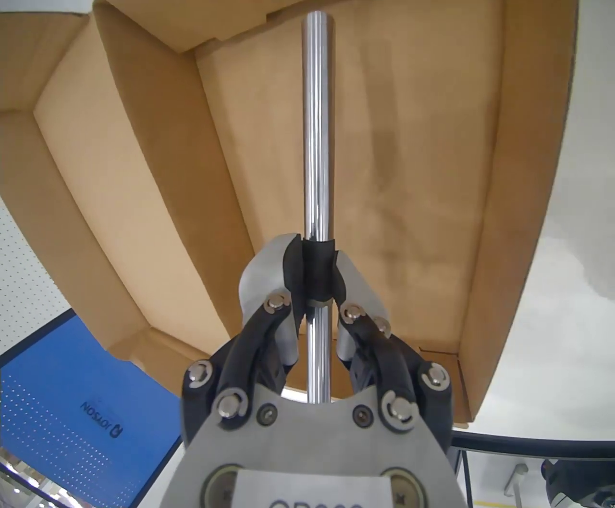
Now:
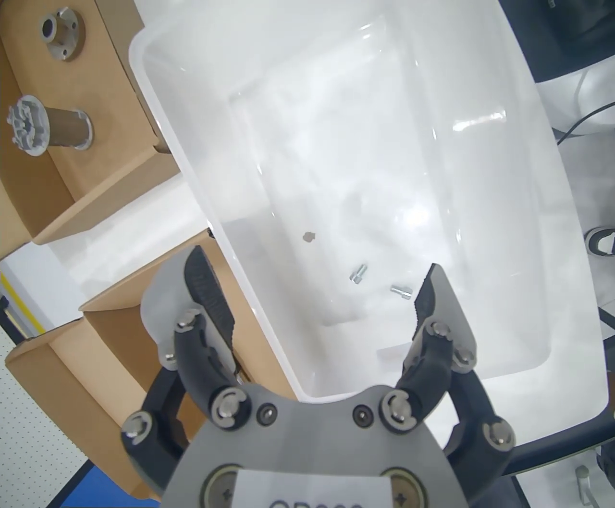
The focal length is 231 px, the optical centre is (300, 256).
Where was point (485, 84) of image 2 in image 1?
out of view
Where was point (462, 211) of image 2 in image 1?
out of view
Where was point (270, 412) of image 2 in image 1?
on the gripper
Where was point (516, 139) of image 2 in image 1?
out of view
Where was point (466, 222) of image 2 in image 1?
out of view
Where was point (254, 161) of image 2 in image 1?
out of view
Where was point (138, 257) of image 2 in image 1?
out of view
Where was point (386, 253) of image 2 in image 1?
out of view
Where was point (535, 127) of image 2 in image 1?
out of view
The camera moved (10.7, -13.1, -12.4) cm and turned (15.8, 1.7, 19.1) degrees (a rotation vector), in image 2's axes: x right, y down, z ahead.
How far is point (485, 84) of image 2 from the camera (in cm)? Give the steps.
Same point in image 1: out of view, so can't triangulate
Depth ≈ 16.6 cm
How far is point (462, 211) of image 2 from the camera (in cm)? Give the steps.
Same point in image 1: out of view, so can't triangulate
Depth ≈ 20.7 cm
